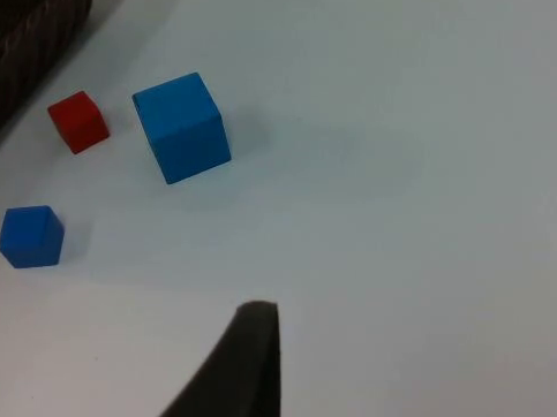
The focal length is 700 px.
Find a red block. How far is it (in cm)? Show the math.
Location: (77, 120)
Edge pixels: (66, 97), (91, 145)
Span in the image = √((91 - 66)² + (145 - 97)²) = 54 px
True span ≈ 3.9 cm
Depth = focal length × true span / span in the image = 700 × 3.9 / 54 = 50.6 cm
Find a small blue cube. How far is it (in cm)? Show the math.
Location: (178, 112)
Edge pixels: (167, 81), (200, 171)
Span in the image = √((200 - 167)² + (171 - 81)²) = 96 px
True span ≈ 6.7 cm
Depth = focal length × true span / span in the image = 700 × 6.7 / 96 = 48.9 cm
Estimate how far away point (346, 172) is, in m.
0.49
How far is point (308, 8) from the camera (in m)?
0.62
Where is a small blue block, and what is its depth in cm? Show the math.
Location: (31, 233)
Edge pixels: (0, 237), (62, 237)
Span in the image = 62 - 0 = 62 px
True span ≈ 3.8 cm
Depth = focal length × true span / span in the image = 700 × 3.8 / 62 = 42.9 cm
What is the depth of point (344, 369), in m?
0.40
